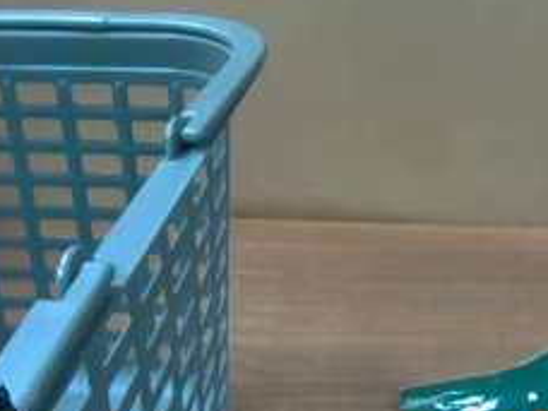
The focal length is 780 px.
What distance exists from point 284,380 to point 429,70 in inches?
12.04

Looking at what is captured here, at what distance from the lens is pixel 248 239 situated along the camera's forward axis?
2.567 ft

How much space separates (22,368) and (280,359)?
16.85 inches

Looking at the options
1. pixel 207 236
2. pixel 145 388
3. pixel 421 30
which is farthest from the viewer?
pixel 421 30

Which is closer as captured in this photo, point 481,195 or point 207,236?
point 207,236

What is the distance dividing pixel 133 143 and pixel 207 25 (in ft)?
0.300

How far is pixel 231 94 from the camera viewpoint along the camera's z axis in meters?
0.352

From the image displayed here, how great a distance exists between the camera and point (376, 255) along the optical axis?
736 millimetres

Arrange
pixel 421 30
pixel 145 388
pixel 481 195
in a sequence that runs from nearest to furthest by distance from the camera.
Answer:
pixel 145 388, pixel 421 30, pixel 481 195

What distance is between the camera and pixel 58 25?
0.459 metres

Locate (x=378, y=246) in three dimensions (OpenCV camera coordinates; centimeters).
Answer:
(10.2, 3.9, 74.8)

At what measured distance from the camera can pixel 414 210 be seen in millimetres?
781

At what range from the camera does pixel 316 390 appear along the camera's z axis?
58.7 centimetres

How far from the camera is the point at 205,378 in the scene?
42.2cm

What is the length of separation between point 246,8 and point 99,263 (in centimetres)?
50.4

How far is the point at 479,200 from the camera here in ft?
2.488

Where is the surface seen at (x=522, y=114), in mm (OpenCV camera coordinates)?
(233, -85, 704)

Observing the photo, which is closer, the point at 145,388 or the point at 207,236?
the point at 145,388

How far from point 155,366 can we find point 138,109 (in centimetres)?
18.9

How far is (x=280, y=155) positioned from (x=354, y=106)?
9.3cm

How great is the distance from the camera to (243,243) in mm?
774

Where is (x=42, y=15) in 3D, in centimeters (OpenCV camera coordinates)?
(-12.7, -10.7, 45.6)
